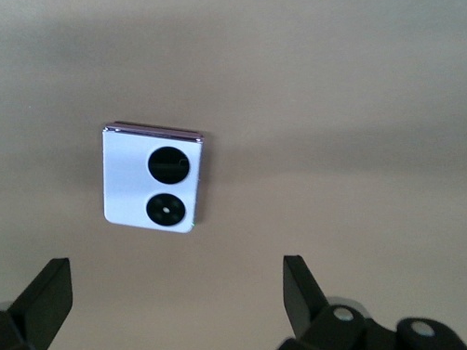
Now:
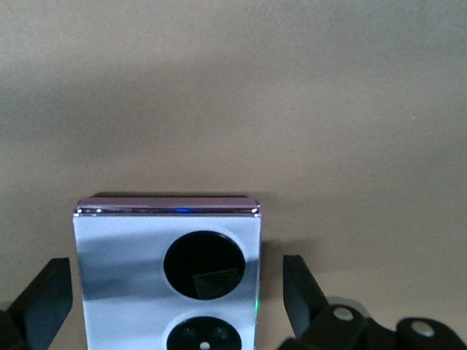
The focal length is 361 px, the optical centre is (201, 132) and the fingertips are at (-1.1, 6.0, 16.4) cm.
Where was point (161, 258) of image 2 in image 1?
[146, 159]
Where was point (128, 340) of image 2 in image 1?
[126, 200]
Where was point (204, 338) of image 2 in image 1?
[166, 205]
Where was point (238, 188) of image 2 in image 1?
[194, 128]
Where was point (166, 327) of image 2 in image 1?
[146, 197]
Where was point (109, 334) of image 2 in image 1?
[116, 196]
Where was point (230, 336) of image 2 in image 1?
[179, 206]
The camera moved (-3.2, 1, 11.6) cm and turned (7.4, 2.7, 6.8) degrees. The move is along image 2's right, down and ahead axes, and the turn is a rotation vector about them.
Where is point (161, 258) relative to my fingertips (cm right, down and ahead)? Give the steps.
Same point in image 1: (146, 159)
Lens distortion: small
With the camera's turn undone = (146, 159) rotated by (-7.4, -2.7, -6.8) degrees = (134, 215)
Disparity in y = 215 - 258 = -43 px
Pixels from centre = 215 - 132 = 83 px
Depth = (focal length * move down - pixels from centre * move ahead) / disparity = (361 * 1 - 83 * 11.6) / (-43) = (361 - 962.8) / (-43) = -601.8 / (-43) = 14.0 cm
Right of the camera = (x - centre x) * depth / focal length = (161 - 201) * 14.0 / 361 = -1.6 cm
Down from the camera = (y - centre y) * depth / focal length = (258 - 132) * 14.0 / 361 = 4.9 cm
Offset = (right, down, depth) - fingertips = (-1.6, 4.9, 14.0) - (-1.1, 6.0, 16.4) = (-0.5, -1.1, -2.4) cm
Would closing now pinch that exact spot? maybe
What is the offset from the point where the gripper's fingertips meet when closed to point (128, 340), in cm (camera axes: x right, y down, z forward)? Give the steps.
Same point in image 1: (126, 200)
Lens distortion: small
With the camera's turn undone = (126, 200) rotated by (-7.4, -2.7, -6.8) degrees = (117, 261)
Disparity in y = 261 - 340 = -79 px
Pixels from centre = 261 - 132 = 129 px
Depth = (focal length * move down - pixels from centre * move ahead) / disparity = (361 * 1 - 129 * 11.6) / (-79) = (361 - 1496.4) / (-79) = -1135.4 / (-79) = 14.4 cm
Right of the camera = (x - centre x) * depth / focal length = (128 - 201) * 14.4 / 361 = -2.9 cm
Down from the camera = (y - centre y) * depth / focal length = (340 - 132) * 14.4 / 361 = 8.3 cm
Offset = (right, down, depth) - fingertips = (-2.9, 8.3, 14.4) - (-1.1, 6.0, 16.4) = (-1.8, 2.3, -2.0) cm
Would closing now pinch that exact spot? no
